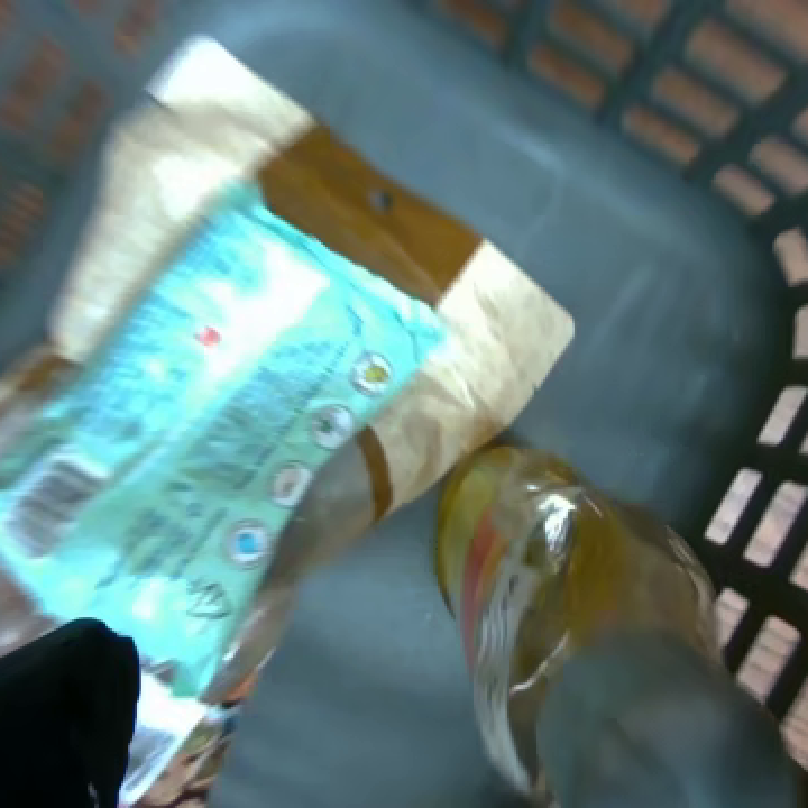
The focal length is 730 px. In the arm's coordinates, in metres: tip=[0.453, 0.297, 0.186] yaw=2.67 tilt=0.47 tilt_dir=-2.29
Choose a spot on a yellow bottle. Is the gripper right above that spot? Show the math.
Yellow bottle: at (620, 721)
Spot straight below the gripper: (416, 503)
Gap right in the image ~ 0.019 m
Gap up in the image ~ -0.007 m
Image right, in the arm's axes = (cos(yaw), sin(yaw)) = (cos(2.67), sin(2.67)) = (-0.891, 0.454)
Image up, in the arm's axes = (-sin(yaw), cos(yaw)) = (-0.454, -0.891)
Move = gap right * image right + gap up * image up = 0.019 * (-0.891, 0.454) + (-0.007) * (-0.454, -0.891) = (-0.014, 0.015) m
New position = tip + move = (0.453, 0.297) + (-0.014, 0.015) = (0.439, 0.312) m
Length of the move = sqrt((-0.014)**2 + 0.015**2) = 0.021 m
Lined up (within 0.02 m)? 0.021 >= 0.02, so no
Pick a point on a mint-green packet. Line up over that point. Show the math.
Mint-green packet: at (126, 512)
Spot straight below the gripper: (416, 503)
Gap right in the image ~ -0.077 m
Gap up in the image ~ 0.005 m
Image right, in the arm's axes = (cos(yaw), sin(yaw)) = (cos(2.67), sin(2.67)) = (-0.891, 0.454)
Image up, in the arm's axes = (-sin(yaw), cos(yaw)) = (-0.454, -0.891)
Move = gap right * image right + gap up * image up = -0.077 * (-0.891, 0.454) + 0.005 * (-0.454, -0.891) = (0.066, -0.039) m
New position = tip + move = (0.453, 0.297) + (0.066, -0.039) = (0.519, 0.258) m
Length of the move = sqrt(0.066**2 + (-0.039)**2) = 0.077 m
Lined up to begin with (within 0.02 m)? 0.077 >= 0.02, so no
